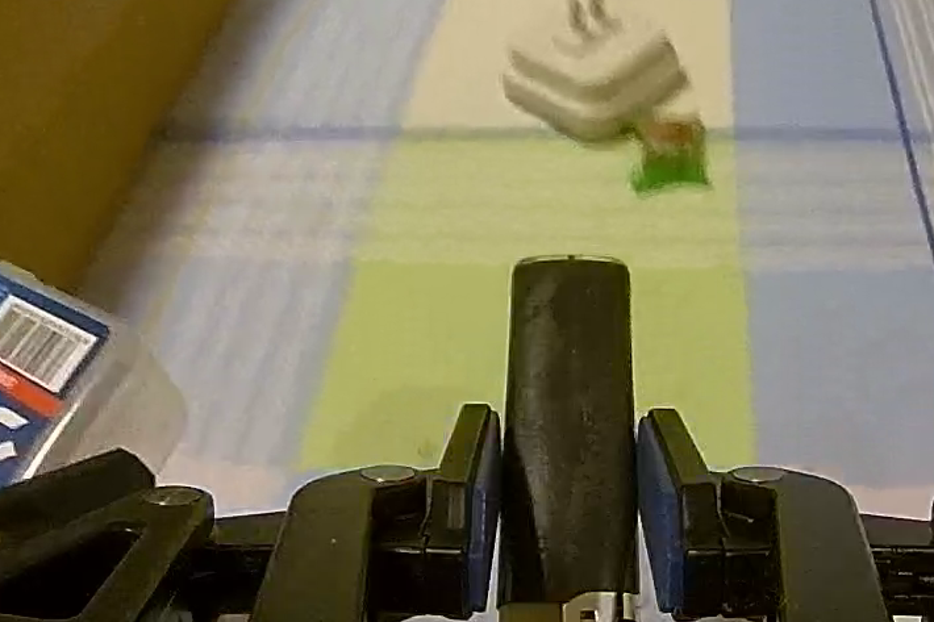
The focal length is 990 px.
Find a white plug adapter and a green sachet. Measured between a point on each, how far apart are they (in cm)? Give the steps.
White plug adapter: pixel (597, 72), depth ≈ 41.1 cm
Green sachet: pixel (672, 158), depth ≈ 41.1 cm
Difference in the image plane ≈ 4.8 cm
Depth difference = 41.1 − 41.1 = 0.0 cm
Distance = √(difference in the image plane² + depth difference²) = √(4.8² + 0.0²) = 4.8 cm
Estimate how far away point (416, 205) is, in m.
0.400
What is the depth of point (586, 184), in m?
0.404
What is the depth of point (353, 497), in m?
0.093
